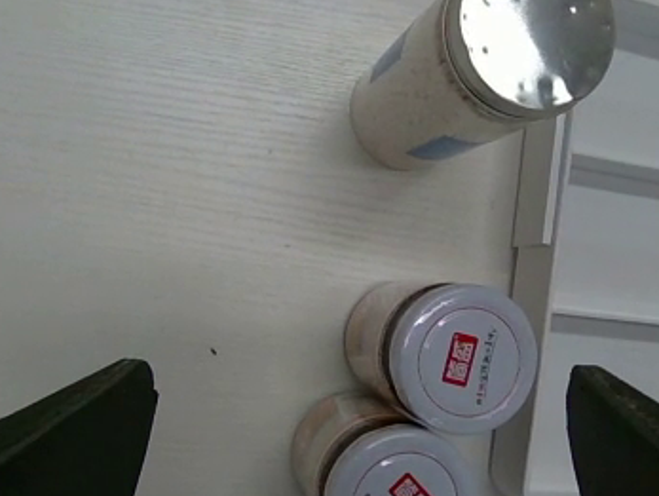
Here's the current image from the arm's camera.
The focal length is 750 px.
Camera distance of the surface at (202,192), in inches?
14.5

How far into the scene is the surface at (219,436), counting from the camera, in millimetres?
367

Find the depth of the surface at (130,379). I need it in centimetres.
14.1

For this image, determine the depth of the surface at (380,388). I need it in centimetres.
32.6

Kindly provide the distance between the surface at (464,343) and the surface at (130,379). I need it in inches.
7.0

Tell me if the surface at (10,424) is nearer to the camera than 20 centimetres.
Yes

